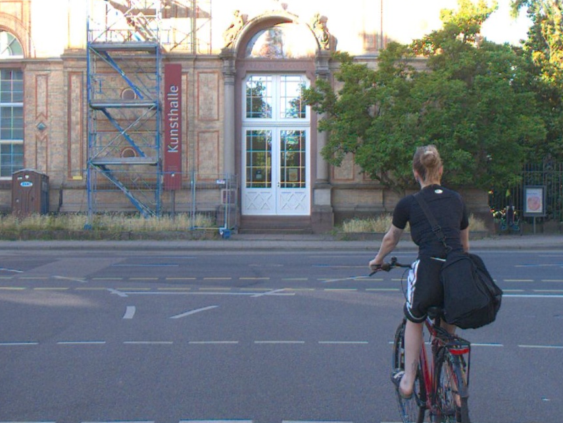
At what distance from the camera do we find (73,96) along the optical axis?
134ft

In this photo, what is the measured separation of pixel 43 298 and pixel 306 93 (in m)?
21.4

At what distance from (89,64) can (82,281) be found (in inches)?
881

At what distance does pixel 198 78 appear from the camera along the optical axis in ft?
134

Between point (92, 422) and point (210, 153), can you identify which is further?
point (210, 153)

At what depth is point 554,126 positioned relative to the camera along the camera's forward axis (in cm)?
4319

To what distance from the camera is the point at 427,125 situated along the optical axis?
118 feet

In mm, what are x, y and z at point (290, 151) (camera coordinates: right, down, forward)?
(348, -2228, 41176)

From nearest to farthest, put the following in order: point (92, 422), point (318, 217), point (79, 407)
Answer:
point (92, 422), point (79, 407), point (318, 217)

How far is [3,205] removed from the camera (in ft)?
137

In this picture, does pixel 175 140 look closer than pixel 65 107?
Yes

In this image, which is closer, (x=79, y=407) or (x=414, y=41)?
(x=79, y=407)

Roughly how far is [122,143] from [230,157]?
4225 millimetres

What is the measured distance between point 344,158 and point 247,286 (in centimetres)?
2295

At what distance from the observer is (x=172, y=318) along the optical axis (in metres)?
13.8

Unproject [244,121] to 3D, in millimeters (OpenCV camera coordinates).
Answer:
(-1409, -3324, 41111)

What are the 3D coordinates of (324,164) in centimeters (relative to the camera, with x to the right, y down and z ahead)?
(166, -172, 4041)

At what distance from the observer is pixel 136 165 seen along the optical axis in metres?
38.9

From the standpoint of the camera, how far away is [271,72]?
41.0 metres

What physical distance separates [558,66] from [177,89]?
54.3 feet

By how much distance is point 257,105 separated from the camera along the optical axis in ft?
135

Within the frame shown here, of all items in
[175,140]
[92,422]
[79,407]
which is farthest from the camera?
[175,140]

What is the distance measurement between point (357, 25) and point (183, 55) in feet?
22.3
